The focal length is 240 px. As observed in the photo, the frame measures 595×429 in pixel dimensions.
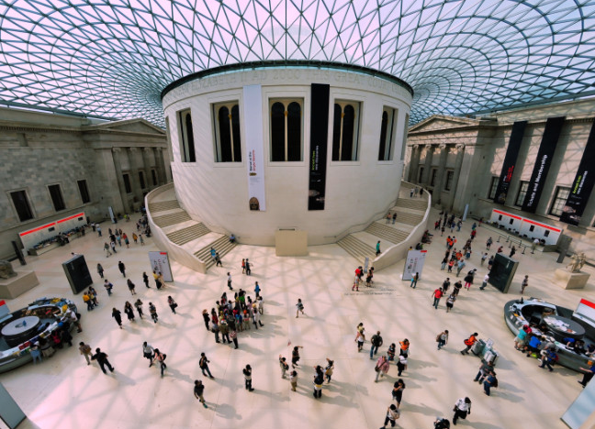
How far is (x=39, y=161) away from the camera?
72.2 feet

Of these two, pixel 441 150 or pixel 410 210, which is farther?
pixel 441 150

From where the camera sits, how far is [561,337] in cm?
1162

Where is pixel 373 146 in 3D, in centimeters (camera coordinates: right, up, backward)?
(658, 601, -2182)

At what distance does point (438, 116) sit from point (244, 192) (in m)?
30.1

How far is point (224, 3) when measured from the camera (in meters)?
18.1

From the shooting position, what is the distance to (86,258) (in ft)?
62.7

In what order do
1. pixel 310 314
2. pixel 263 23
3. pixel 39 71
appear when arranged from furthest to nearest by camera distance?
pixel 39 71, pixel 263 23, pixel 310 314

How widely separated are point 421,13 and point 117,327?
97.6ft

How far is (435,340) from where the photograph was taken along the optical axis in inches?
453

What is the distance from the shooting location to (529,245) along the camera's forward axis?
22912 millimetres

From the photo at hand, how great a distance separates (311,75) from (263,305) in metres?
16.8

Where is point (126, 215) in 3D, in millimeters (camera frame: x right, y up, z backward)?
(-21332, -186, -29092)

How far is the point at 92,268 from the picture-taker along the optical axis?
1745 centimetres

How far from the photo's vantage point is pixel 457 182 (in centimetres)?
3272

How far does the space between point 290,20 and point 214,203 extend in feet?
52.6

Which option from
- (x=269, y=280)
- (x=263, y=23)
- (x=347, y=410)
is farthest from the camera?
(x=263, y=23)

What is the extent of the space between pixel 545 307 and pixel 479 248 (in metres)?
9.66

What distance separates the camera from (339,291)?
14976 millimetres

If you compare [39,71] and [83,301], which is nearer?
[83,301]

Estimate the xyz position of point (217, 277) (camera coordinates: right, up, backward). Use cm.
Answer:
(-559, -434, -1640)

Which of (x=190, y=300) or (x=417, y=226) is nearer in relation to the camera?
(x=190, y=300)

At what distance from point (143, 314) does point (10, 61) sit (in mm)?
26860
